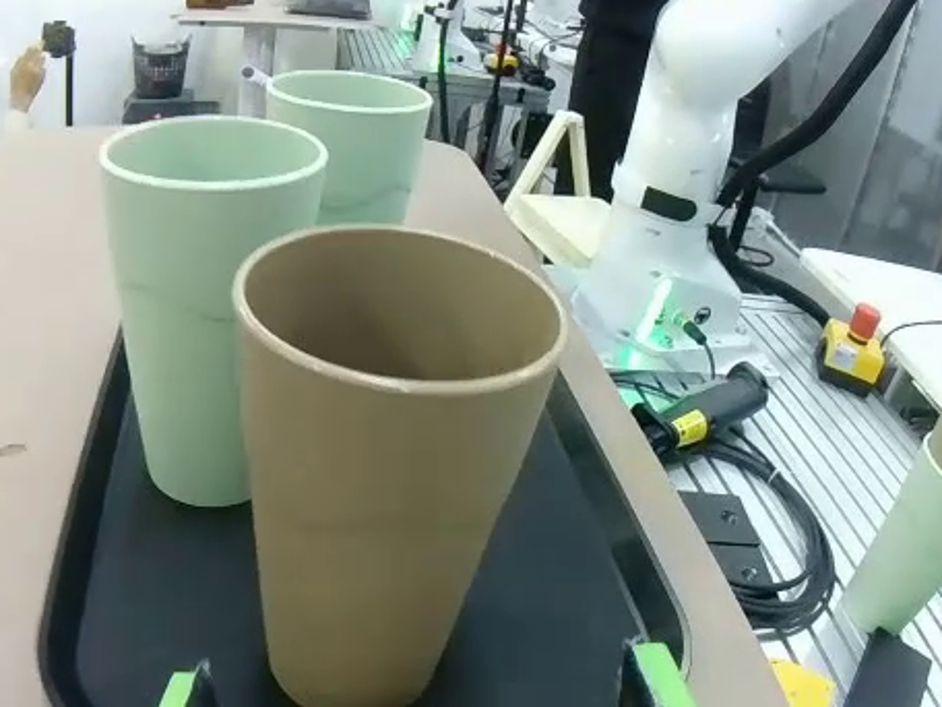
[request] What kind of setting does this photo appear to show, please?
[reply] A robotics lab or workshop
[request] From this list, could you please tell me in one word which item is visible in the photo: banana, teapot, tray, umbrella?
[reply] Tray
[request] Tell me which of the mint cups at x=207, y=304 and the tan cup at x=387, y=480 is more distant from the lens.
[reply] The mint cups
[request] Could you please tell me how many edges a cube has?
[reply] A cube has twelve edges.
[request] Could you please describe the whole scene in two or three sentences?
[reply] Two pale green cups and a brown cup stand together in the foreground, with a dark tray beneath the nearer ones. To the right, a white robot arm is mounted on a grooved metal surface, with black cables and a red emergency stop button on a yellow base nearby. More equipment and a person in dark clothing can be seen in the background.
